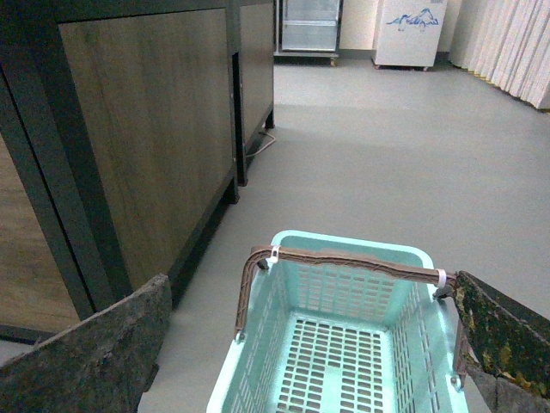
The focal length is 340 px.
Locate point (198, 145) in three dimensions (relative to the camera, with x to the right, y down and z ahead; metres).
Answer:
(-0.170, -0.146, 0.764)

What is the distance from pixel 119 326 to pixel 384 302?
26.44 inches

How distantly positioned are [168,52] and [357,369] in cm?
66.6

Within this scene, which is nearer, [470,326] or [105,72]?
[470,326]

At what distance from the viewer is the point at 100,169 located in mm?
438

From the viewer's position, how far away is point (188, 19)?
660 mm

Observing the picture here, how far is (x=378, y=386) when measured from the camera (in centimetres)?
60.9

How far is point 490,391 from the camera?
8.4 centimetres

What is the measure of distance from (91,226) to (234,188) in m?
0.706

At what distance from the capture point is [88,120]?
405 mm

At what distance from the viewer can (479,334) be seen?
8.7 centimetres

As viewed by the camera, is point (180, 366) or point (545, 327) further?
point (180, 366)

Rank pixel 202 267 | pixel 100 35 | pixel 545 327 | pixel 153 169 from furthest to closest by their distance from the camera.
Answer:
pixel 202 267, pixel 153 169, pixel 100 35, pixel 545 327

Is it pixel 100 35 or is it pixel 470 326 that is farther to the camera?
pixel 100 35

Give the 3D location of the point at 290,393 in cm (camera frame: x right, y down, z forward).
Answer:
(2.9, 32.0, 59.9)

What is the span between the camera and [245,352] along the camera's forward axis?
0.467 metres

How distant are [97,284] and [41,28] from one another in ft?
1.038

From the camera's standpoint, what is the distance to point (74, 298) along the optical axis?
1.708 ft

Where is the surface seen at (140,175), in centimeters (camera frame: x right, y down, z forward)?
(-20.8, -5.5, 53.1)

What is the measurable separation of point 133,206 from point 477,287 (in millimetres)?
506

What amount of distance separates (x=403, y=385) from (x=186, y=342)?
40.4 centimetres

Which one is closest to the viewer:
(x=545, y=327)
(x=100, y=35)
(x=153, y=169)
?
(x=545, y=327)

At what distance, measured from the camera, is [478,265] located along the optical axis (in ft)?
2.928
